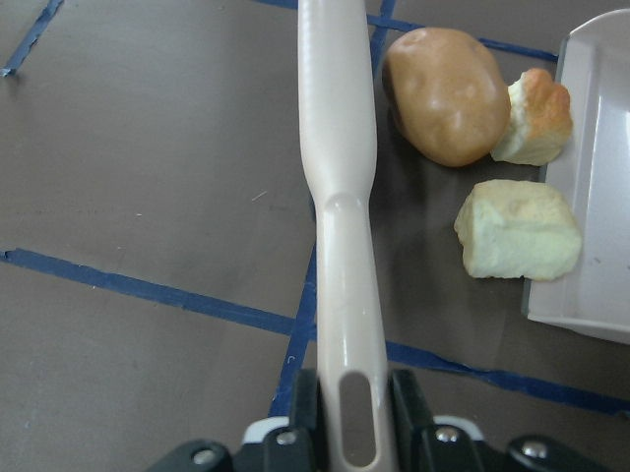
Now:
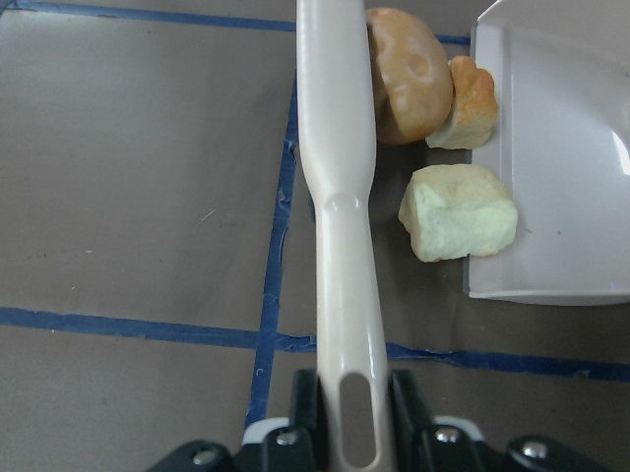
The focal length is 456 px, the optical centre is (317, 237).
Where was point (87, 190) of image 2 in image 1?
[144, 154]
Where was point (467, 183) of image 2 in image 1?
[531, 199]
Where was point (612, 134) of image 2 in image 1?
out of view
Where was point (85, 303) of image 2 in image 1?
[128, 264]
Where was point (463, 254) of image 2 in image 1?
[516, 275]
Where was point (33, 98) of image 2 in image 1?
[103, 57]
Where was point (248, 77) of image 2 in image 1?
hidden
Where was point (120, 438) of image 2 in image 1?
[146, 402]
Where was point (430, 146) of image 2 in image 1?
[495, 159]
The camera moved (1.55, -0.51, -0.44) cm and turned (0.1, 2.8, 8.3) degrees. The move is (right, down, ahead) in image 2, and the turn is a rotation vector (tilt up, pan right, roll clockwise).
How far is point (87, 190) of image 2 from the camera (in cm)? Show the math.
Same point in image 1: (144, 154)
Lens distortion: small
With the camera's turn undone = (144, 154) rotated by (-0.1, -2.8, -8.3) degrees = (108, 181)
Disparity in x = 108 - 87 = 21 px
Pixels from centre = 108 - 317 = -209 px
Depth = (focal length * move right - pixels from centre * move ahead) / disparity = (456 * 1.55 - (-209) * (-0.44)) / 21 = (706.8 - 91.96) / 21 = 614.84 / 21 = 29.3 cm
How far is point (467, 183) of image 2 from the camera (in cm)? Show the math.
Same point in image 1: (531, 199)
Lens distortion: small
With the camera's turn undone = (531, 199) rotated by (-0.1, -2.8, -8.3) degrees = (497, 172)
Disparity in x = 497 - 467 = 30 px
Pixels from centre = 497 - 317 = 180 px
Depth = (focal length * move right - pixels from centre * move ahead) / disparity = (456 * 1.55 - 180 * (-0.44)) / 30 = (706.8 - (-79.2)) / 30 = 786 / 30 = 26.2 cm
